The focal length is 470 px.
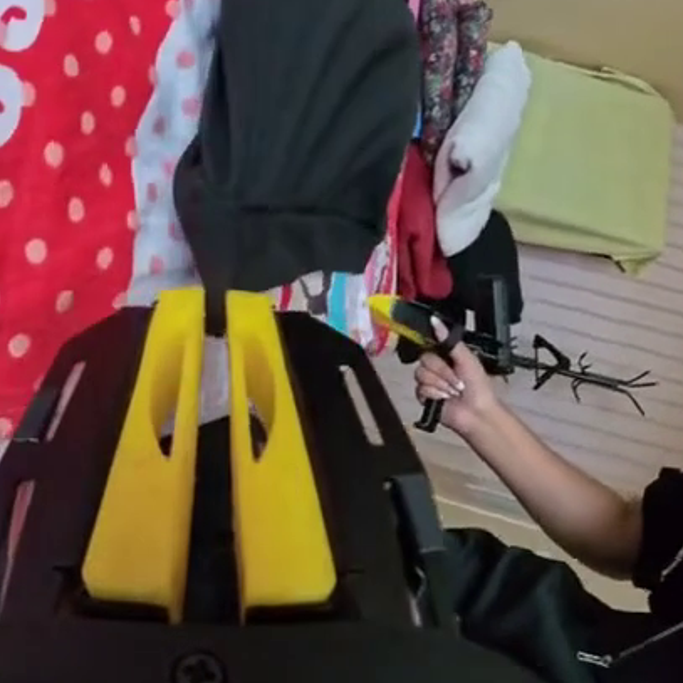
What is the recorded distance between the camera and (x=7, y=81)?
0.112 meters

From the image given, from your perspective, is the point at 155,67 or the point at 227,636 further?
the point at 155,67

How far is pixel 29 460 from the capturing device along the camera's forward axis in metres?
0.068

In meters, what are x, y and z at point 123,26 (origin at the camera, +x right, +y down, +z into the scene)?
(-0.084, -0.132, 0.155)

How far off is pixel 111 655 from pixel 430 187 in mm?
890

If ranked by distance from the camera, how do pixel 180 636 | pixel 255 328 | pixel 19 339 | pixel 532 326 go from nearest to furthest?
pixel 180 636 < pixel 255 328 < pixel 19 339 < pixel 532 326

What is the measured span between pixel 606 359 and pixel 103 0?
3.161 m

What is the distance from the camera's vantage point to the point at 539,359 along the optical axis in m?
2.655

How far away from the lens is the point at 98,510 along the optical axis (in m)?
0.066

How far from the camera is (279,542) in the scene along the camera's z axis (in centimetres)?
7.0

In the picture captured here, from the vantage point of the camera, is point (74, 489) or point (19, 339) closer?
point (74, 489)

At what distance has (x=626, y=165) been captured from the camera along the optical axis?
227.8 centimetres

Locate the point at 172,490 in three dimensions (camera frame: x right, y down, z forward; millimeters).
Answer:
(-27, 25, 72)

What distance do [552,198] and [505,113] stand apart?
1.776 meters

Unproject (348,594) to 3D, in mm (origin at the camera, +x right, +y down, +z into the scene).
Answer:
(2, 37, 65)

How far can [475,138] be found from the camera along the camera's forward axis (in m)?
0.754

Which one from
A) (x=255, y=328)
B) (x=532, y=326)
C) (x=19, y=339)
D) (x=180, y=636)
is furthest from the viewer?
(x=532, y=326)

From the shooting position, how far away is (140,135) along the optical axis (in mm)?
185

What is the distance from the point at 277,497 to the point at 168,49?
7.98 inches

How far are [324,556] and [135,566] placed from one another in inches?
1.12

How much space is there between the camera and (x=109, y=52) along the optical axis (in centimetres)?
15.2

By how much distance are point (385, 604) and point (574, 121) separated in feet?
9.158

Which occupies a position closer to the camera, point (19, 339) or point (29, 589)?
point (29, 589)
